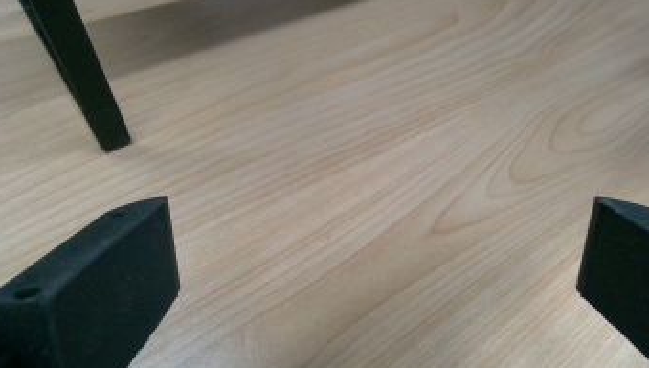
Please report the distance between the lens and pixel x=640, y=158. I need it in centimeters. Write numbers in words.
Thirteen centimetres.
Ranking pixel x=559, y=232 and pixel x=171, y=18 by distance from the camera, which comes out farther?
Pixel x=171, y=18.
How far would I have to move to get from pixel x=429, y=173 to pixel x=240, y=342 in a straight line in centimeters? Write numbers in words.
Seven centimetres.
Pixel x=240, y=342 is how far from the camera in centimeters? Write numbers in words.
Nine centimetres.
21 centimetres — is pixel x=429, y=173 closer than that to the camera? Write 1 for yes and 0 for no.
1
How far off is pixel x=305, y=131 from pixel x=640, y=158 in centimeters? Write numbers in words.
Eleven centimetres.
How far back from the lens is pixel x=305, y=131 in centimeters? Write numbers in words.
Fourteen centimetres.
Estimate the distance between the camera and pixel x=433, y=175. I need it in centimeters. Write numbers in words.
Twelve centimetres.
